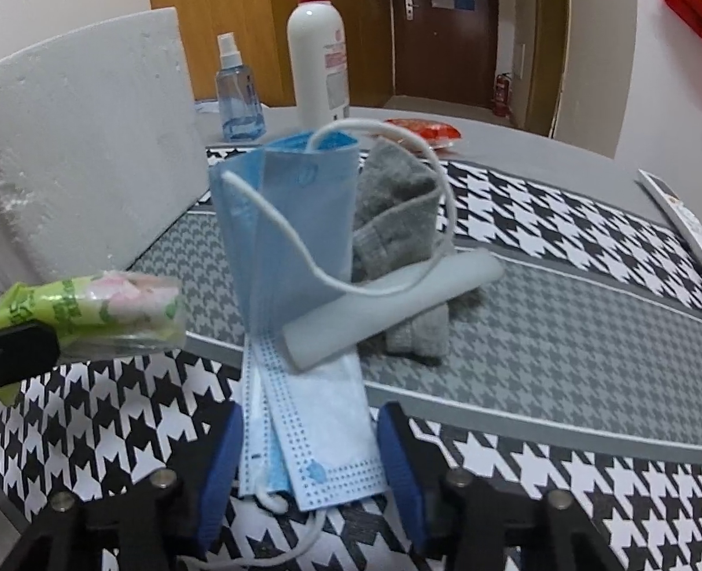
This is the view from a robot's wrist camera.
the grey sock located at [396, 213] or the surface at [265, 211] in front: the surface at [265, 211]
the surface at [514, 201] distance from the grey sock located at [396, 213]: 164 mm
lens-to-surface at [47, 458] distance: 105 mm
depth to the surface at [594, 208]: 260 mm
est. distance the surface at [594, 208] to the surface at [294, 330]: 288 mm
range to the surface at [294, 330]: 134 mm
